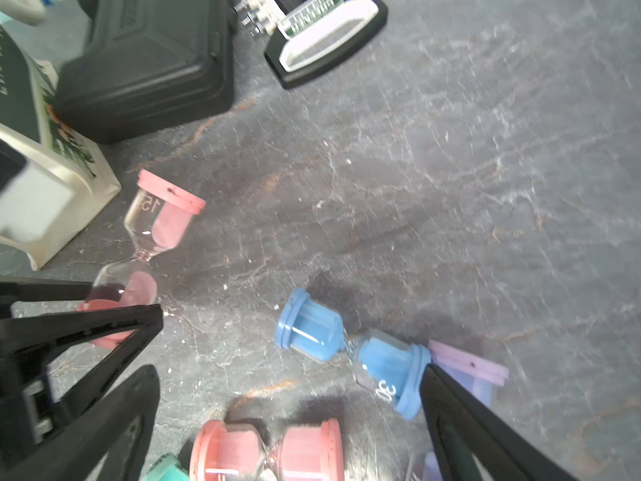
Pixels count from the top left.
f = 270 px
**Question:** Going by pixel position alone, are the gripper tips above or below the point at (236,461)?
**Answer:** In the 2D image, the gripper tips are above the point at (236,461).

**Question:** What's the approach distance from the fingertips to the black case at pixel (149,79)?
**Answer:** Around 23 cm to go.

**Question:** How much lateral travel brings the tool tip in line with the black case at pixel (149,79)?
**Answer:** I'd say 14 cm to the left.

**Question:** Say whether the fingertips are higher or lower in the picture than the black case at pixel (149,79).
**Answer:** The fingertips are lower in the picture.

